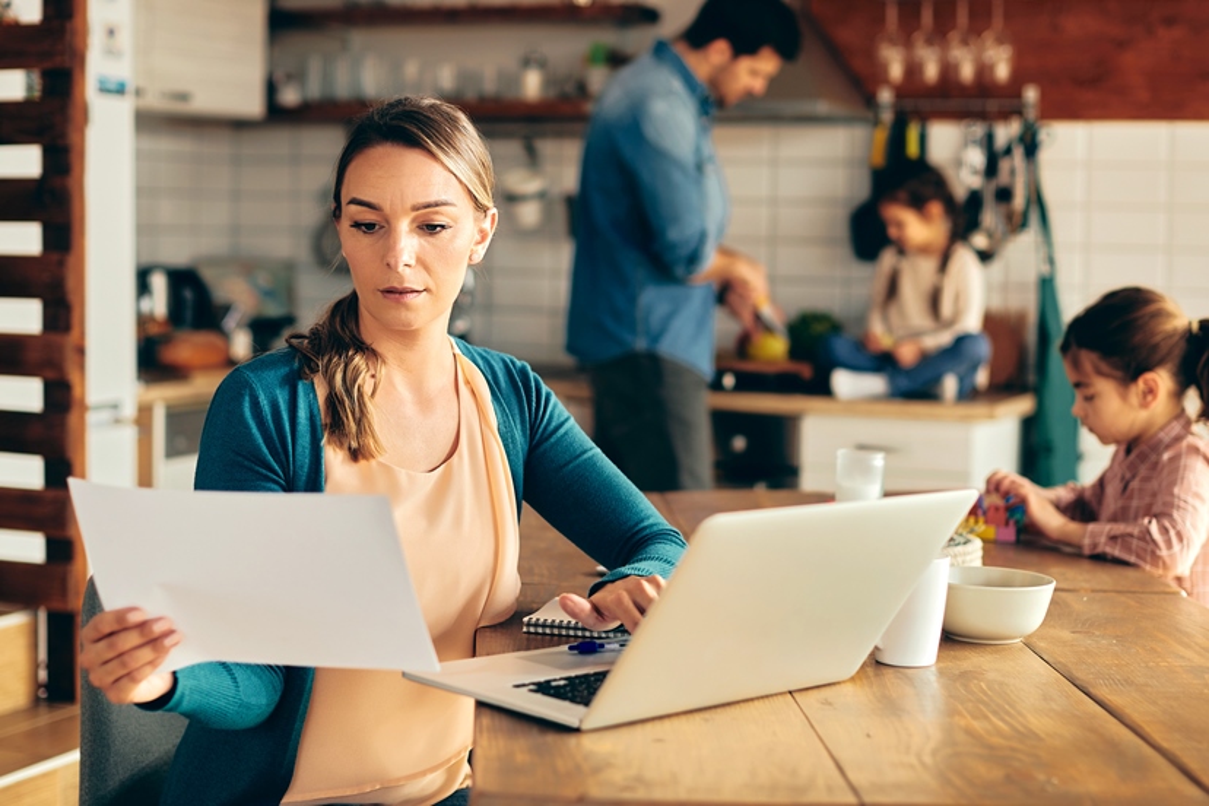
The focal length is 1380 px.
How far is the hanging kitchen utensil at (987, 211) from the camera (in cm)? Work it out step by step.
Opposite edges: (974, 123), (989, 260)
Actual size parallel to the image plane ≈ 37.9 cm
Size in the image = √((989 - 974)² + (260 - 123)²) = 138 px
Distance from the camera = focal length · actual size / size in the image = 1380 · 37.9 / 138 = 379.0 cm
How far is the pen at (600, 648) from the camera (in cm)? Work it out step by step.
Opposite edges: (566, 646), (625, 646)
Actual size parallel to the image plane ≈ 5.5 cm
Size in the image = 625 - 566 = 59 px
Distance from the camera = focal length · actual size / size in the image = 1380 · 5.5 / 59 = 128.6 cm
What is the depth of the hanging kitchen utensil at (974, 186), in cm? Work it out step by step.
Opposite edges: (975, 121), (967, 235)
Actual size parallel to the image plane ≈ 31.8 cm
Size in the image = √((975 - 967)² + (235 - 121)²) = 114 px
Distance from the camera = focal length · actual size / size in the image = 1380 · 31.8 / 114 = 384.9 cm
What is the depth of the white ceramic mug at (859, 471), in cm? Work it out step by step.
Opposite edges: (859, 448), (859, 500)
Actual size parallel to the image plane ≈ 6.7 cm
Size in the image = 500 - 448 = 52 px
Distance from the camera = focal length · actual size / size in the image = 1380 · 6.7 / 52 = 177.8 cm
